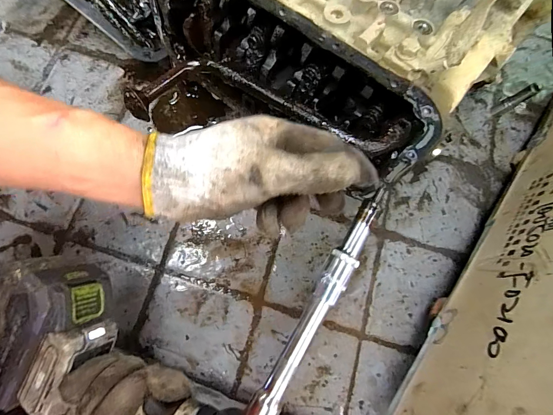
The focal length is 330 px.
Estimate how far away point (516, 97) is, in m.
0.544
